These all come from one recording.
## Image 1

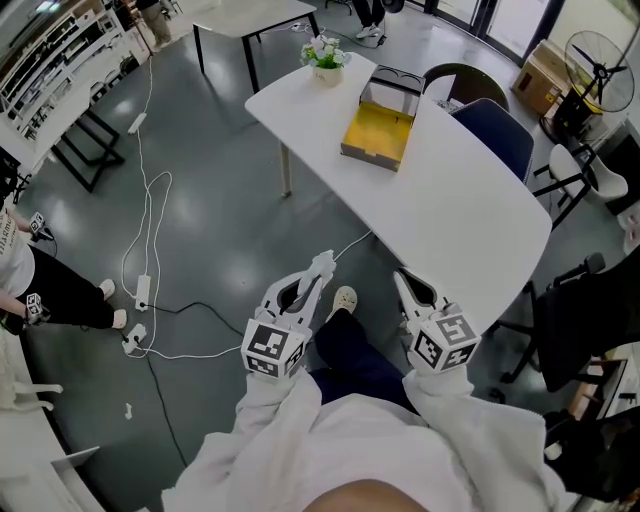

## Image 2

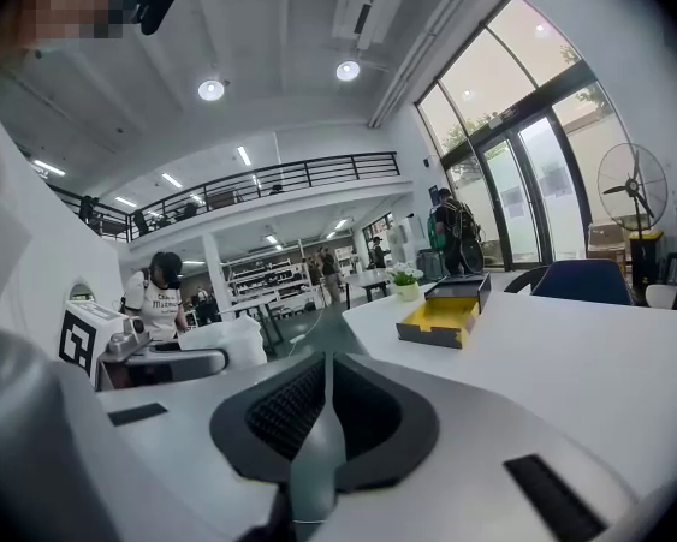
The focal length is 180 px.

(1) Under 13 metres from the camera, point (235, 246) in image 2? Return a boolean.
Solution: true
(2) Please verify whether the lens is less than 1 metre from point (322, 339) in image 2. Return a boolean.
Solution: false
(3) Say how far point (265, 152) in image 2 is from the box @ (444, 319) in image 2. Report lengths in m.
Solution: 5.96 metres
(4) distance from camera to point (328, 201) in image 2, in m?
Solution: 3.97 metres
